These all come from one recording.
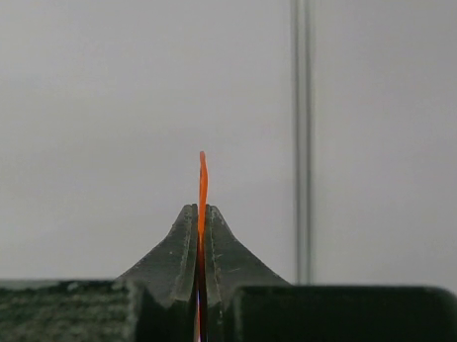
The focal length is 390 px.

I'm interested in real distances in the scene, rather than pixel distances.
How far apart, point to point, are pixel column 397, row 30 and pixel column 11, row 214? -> 25.2 inches
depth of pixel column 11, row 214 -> 22.0 inches
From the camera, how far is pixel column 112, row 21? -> 22.8 inches
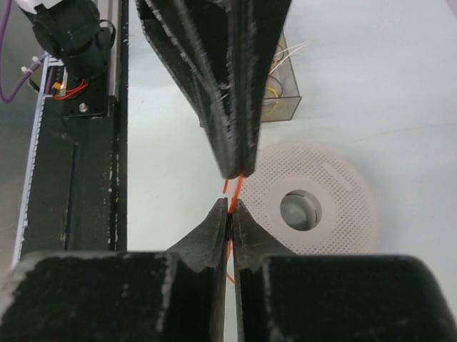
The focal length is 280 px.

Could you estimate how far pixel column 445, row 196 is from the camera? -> 17.5 inches
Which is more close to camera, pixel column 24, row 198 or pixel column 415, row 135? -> pixel column 24, row 198
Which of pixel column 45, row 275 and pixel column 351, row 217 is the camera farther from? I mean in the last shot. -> pixel column 351, row 217
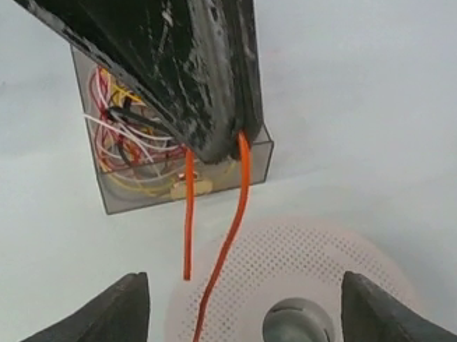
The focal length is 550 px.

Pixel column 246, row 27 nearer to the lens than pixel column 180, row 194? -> yes
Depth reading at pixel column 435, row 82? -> 25.5 inches
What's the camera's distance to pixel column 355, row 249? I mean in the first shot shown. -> 28.4 inches
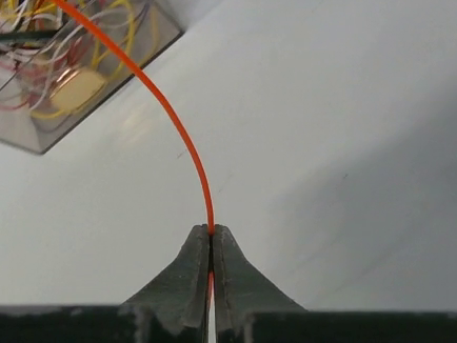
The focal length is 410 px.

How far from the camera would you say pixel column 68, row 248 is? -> 11.7 inches
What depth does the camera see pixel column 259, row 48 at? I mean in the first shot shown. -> 27.8 inches
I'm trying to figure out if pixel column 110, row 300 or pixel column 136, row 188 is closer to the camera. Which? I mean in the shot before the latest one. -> pixel column 110, row 300
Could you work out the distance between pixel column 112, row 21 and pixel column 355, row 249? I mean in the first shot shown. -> 22.5 inches
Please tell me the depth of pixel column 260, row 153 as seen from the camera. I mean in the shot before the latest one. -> 19.9 inches
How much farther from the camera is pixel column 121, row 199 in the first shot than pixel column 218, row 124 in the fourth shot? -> 14.7 inches
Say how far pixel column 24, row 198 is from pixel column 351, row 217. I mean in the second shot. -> 18.3 inches
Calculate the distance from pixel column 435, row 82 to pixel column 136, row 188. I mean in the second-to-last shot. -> 14.9 inches
